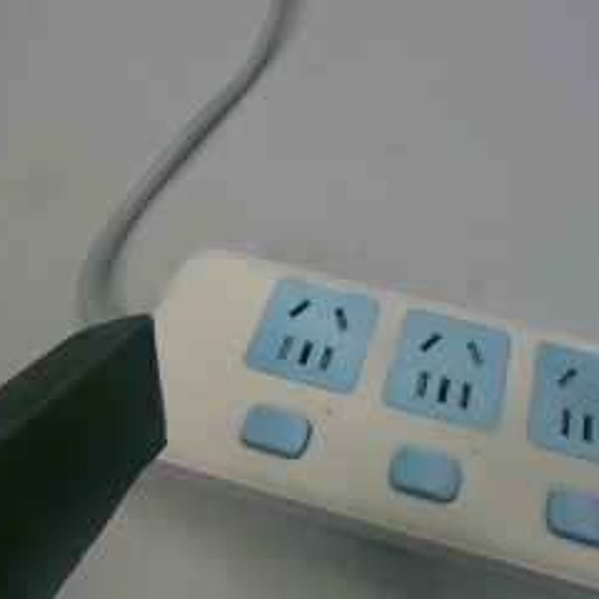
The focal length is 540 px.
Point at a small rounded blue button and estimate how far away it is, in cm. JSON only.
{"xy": [423, 472], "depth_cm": 14.5}
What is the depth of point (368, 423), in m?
0.153
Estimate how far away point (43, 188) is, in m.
0.234
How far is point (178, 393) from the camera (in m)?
0.156
